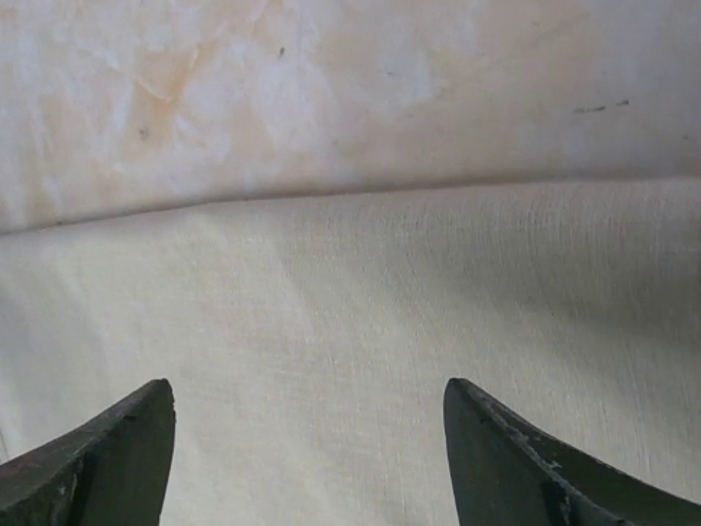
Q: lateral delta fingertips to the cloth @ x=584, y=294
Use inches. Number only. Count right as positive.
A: 2.7
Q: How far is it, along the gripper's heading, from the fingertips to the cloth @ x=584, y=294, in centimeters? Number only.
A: 2.4
